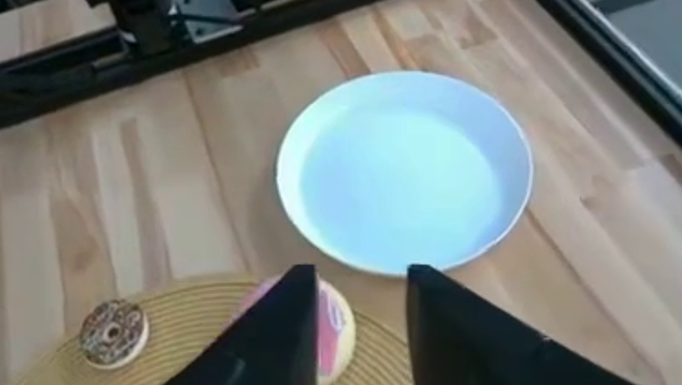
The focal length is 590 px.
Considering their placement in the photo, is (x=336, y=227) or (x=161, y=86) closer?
(x=336, y=227)

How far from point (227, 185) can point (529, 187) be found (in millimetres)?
239

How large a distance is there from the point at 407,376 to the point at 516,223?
145 mm

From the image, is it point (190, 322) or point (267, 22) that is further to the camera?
point (267, 22)

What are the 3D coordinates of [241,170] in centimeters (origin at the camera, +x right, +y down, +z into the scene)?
(-8.5, -1.8, 50.1)

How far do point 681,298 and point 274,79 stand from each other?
1.231 feet

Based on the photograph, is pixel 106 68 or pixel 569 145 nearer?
pixel 569 145

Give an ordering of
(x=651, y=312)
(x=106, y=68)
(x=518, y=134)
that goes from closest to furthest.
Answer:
(x=651, y=312)
(x=518, y=134)
(x=106, y=68)

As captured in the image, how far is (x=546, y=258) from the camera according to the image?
0.43m

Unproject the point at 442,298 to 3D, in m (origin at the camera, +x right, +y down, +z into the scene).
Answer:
(0.015, 0.016, 0.090)

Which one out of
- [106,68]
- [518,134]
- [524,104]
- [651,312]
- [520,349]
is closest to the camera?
[520,349]

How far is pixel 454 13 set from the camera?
59.4 centimetres

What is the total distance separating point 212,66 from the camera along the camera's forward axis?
579mm

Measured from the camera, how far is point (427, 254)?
437 mm

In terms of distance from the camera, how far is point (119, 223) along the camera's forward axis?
0.48 m

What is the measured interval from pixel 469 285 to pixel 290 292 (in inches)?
13.87

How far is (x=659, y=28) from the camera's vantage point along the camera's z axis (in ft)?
5.91

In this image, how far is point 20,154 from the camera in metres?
0.53

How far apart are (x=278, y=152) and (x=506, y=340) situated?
0.44 metres

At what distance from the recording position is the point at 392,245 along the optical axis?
0.45m

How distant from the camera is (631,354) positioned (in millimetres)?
389

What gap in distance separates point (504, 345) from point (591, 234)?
403 mm

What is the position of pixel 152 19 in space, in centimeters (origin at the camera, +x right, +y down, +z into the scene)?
(-17.3, -15.8, 53.6)
